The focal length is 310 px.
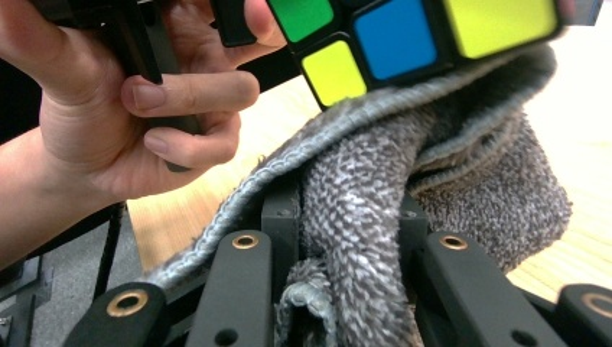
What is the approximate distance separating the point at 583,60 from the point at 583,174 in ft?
0.669

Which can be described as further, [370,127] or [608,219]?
[608,219]

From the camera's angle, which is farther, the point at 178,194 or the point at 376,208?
the point at 178,194

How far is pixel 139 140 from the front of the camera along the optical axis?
0.173m

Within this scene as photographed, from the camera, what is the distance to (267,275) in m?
0.062

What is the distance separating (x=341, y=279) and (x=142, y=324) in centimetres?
3.9

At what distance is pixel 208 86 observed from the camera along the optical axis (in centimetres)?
15.0

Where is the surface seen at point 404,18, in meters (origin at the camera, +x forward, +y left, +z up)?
(0.070, -0.022, 0.035)

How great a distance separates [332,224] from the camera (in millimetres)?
74

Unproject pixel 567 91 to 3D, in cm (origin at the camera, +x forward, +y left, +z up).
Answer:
(30.9, -26.1, 8.1)

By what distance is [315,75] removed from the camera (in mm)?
88

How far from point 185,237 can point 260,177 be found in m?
0.214

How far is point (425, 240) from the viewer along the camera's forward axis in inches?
2.94

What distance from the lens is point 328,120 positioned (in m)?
0.080

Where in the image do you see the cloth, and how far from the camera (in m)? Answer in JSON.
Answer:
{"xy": [433, 174], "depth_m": 0.099}

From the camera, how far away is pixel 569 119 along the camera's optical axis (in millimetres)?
278

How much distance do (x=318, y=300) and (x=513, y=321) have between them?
0.036 m

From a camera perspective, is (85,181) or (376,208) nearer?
(376,208)
